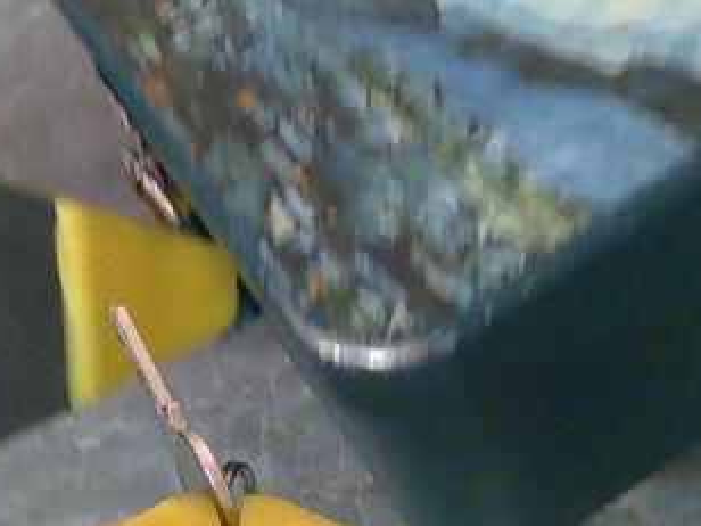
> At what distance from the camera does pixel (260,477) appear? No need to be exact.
243 millimetres.
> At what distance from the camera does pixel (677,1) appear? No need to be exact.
123 millimetres.
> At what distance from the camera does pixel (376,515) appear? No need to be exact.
221 millimetres.
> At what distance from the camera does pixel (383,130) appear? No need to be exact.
121 millimetres.
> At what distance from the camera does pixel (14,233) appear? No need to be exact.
145 millimetres.
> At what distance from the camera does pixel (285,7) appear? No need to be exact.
144 millimetres.
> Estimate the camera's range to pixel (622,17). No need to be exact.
124 millimetres.
